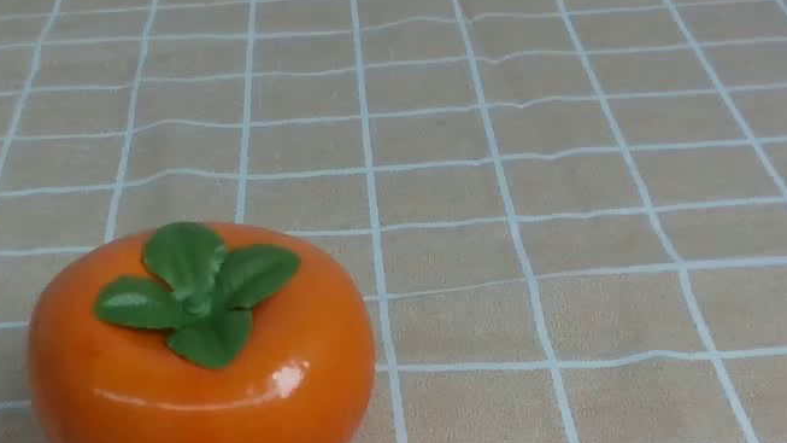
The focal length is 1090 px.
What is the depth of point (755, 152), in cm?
40.9
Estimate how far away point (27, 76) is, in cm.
49.1
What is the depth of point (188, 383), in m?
0.25
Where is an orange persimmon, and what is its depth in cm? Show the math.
Position in the image: (200, 397)
Edge pixels: (28, 367), (375, 367)
Size in pixels = 375 - 28 = 347 px
True size ≈ 8.6 cm
Depth = focal length × true size / size in pixels = 1090 × 8.6 / 347 = 27.0 cm
